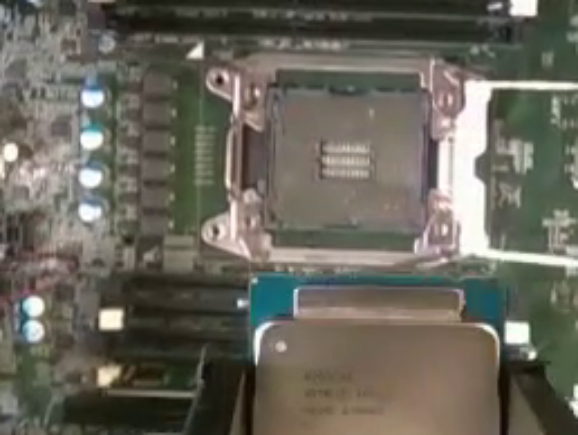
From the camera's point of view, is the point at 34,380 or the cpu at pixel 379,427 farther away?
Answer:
The point at 34,380.
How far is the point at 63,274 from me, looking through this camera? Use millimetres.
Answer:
333 millimetres.
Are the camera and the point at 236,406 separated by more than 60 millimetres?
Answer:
Yes.
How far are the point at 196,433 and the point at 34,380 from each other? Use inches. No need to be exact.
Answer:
9 inches.
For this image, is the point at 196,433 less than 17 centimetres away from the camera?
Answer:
Yes.
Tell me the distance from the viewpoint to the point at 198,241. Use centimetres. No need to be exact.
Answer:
33 centimetres.
